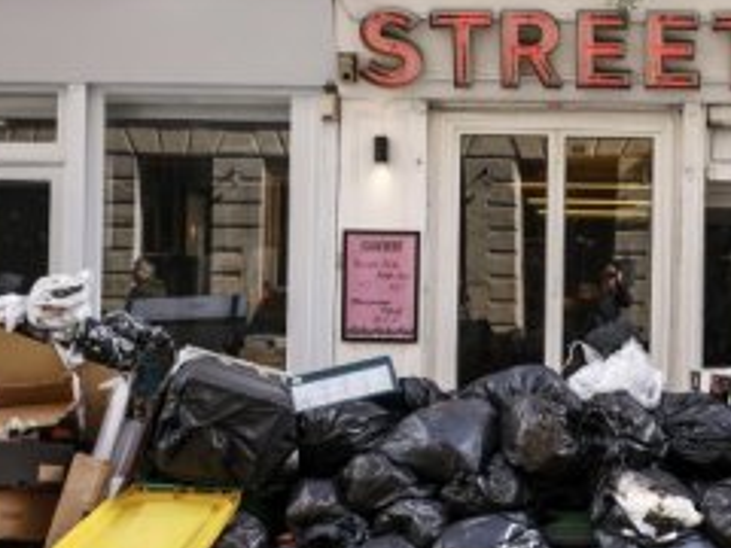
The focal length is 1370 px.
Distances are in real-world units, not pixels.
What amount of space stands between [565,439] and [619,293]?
12.1 feet

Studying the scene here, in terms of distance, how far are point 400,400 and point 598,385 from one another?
0.86 metres

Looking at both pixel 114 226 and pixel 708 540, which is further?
pixel 114 226

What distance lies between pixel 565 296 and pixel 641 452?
3.63m

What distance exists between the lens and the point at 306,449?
5.59 metres

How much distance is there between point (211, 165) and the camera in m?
9.17

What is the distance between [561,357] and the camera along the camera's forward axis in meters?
8.69

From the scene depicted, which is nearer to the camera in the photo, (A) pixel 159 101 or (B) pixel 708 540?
(B) pixel 708 540

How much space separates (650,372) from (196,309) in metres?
2.60

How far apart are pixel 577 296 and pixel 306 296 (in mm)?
1737

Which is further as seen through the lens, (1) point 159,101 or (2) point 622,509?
(1) point 159,101

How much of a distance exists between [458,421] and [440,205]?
352 centimetres

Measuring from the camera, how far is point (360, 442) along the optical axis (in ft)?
18.1

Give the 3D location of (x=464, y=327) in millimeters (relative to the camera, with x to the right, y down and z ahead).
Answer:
(642, 344, 8828)

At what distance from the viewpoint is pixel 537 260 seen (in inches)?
346

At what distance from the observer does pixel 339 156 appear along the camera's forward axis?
344 inches

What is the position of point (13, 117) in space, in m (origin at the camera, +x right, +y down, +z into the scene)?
(-2.24, -1.02, 9.30)

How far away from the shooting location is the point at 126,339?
20.2 ft

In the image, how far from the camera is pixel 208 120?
30.2ft

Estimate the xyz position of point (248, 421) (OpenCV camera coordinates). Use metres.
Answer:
(-0.43, 0.55, 5.23)

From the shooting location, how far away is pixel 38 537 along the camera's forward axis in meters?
5.54
